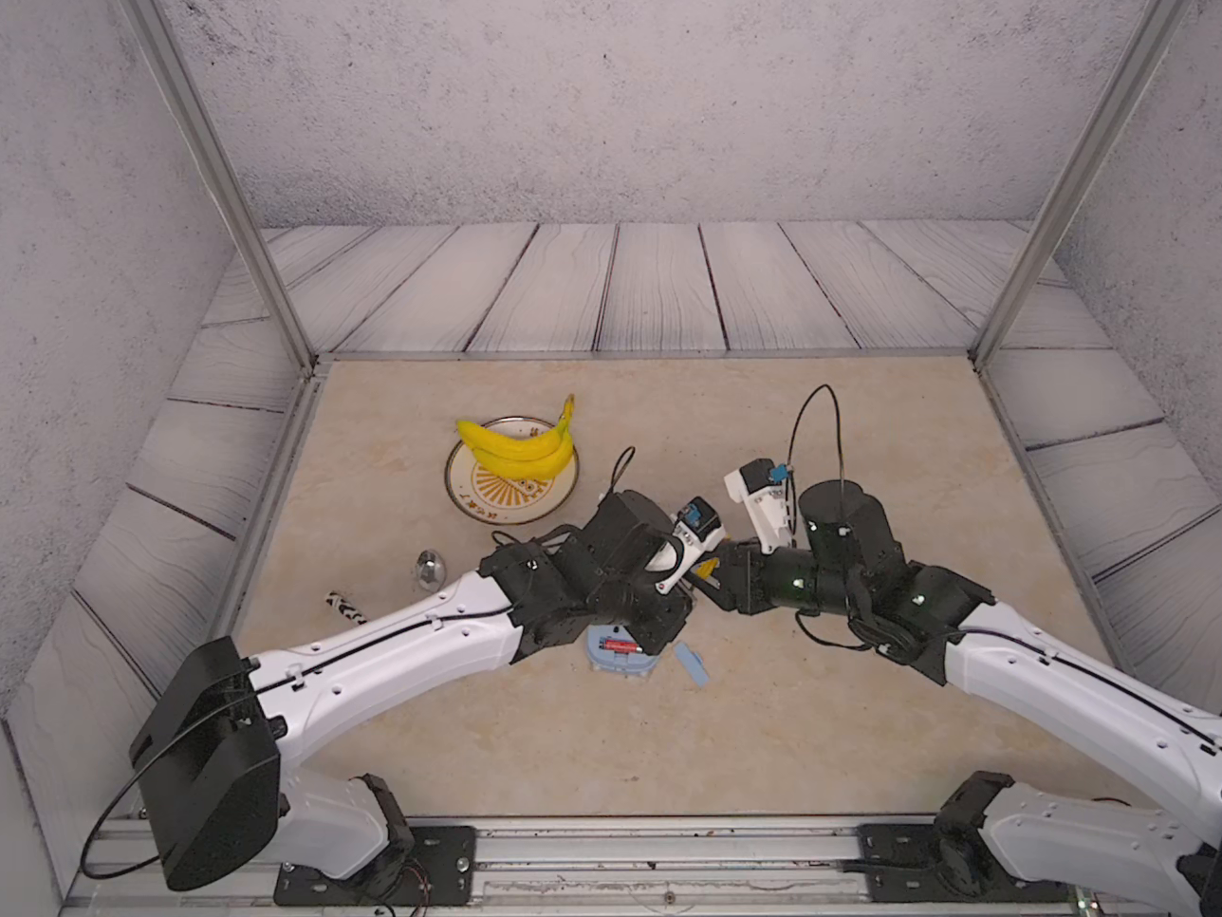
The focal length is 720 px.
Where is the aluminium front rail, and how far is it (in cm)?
(815, 872), 75.0 cm
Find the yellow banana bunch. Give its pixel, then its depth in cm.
(532, 457), 104.1 cm
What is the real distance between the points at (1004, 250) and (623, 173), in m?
0.606
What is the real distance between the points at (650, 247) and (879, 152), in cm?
34.9
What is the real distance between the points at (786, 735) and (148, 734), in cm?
65.4
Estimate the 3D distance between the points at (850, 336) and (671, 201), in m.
0.425
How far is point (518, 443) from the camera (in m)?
1.038
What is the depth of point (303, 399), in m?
1.230
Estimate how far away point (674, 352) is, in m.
1.269
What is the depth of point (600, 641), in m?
0.869
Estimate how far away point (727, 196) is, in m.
1.051
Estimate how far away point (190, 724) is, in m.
0.465
